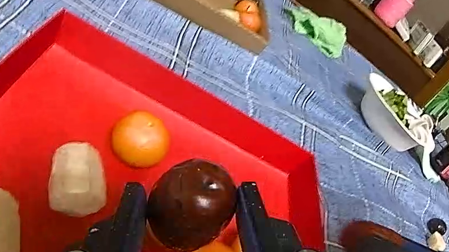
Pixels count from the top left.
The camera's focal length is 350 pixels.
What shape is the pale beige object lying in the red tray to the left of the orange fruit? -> It is a short, stubby, roughly cylindrical piece.
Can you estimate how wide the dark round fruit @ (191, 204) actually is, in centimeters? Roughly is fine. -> 3
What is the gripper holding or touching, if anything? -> A dark reddish-brown round object.
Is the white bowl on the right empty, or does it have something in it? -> The white bowl has something green and leafy-looking in it.
